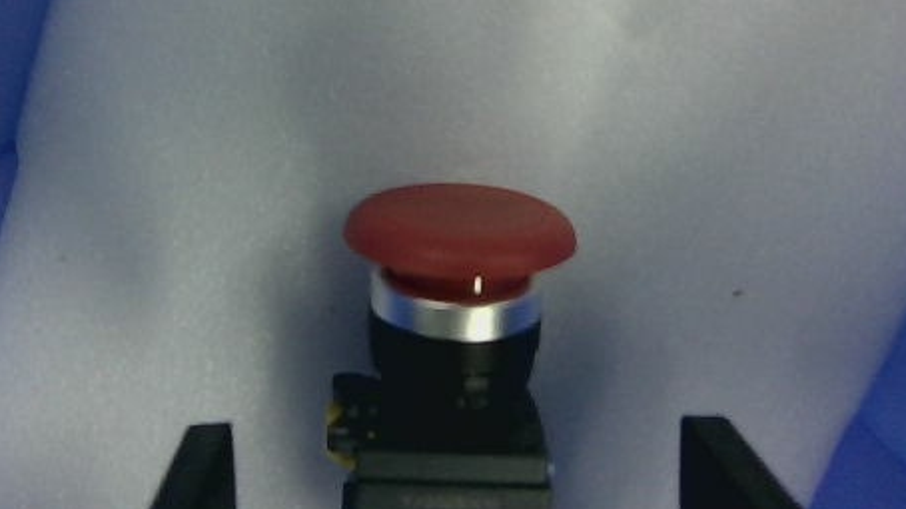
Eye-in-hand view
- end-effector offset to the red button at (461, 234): Right by 0.1 centimeters, up by 3.8 centimeters, forward by 0.3 centimeters
